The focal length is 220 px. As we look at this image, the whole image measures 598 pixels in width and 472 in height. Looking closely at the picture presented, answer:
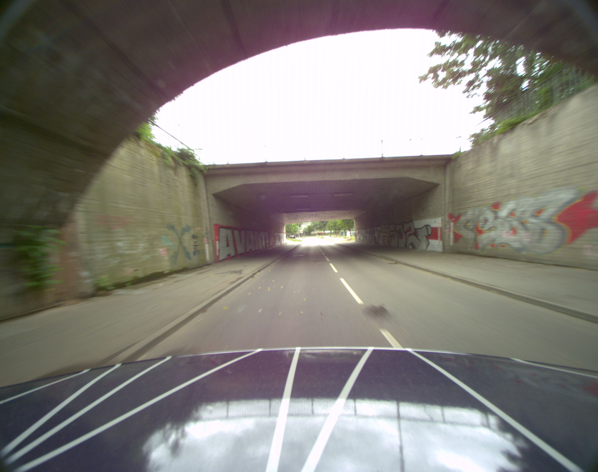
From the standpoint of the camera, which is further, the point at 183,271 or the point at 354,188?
the point at 354,188

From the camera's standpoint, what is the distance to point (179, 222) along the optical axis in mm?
10156

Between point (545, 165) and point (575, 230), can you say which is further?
point (545, 165)

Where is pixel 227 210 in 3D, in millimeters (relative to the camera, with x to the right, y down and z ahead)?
(-5191, -1867, 15599)

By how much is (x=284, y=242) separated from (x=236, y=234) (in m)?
28.7

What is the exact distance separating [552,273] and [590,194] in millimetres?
2505

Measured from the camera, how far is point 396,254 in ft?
51.7

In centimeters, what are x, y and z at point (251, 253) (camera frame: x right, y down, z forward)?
(-462, 172, 2084)

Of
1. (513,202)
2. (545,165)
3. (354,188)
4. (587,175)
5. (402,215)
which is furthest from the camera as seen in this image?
(402,215)

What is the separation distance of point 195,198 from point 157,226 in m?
3.59

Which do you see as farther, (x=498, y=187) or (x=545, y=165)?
(x=498, y=187)

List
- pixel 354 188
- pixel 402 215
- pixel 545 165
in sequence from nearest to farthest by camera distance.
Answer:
pixel 545 165 < pixel 354 188 < pixel 402 215

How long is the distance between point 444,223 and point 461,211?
4.78 feet

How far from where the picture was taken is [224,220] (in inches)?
588

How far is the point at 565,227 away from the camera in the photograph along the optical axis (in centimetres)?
697

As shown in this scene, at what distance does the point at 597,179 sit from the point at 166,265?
48.0 ft

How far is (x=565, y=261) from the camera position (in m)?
6.97

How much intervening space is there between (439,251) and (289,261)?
388 inches

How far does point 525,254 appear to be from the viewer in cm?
829

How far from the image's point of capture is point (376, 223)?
87.6ft

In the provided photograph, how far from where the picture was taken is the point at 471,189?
11066 mm

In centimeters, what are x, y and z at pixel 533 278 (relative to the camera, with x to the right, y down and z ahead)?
(703, 129, 644)

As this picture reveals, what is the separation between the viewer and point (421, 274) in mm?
8830
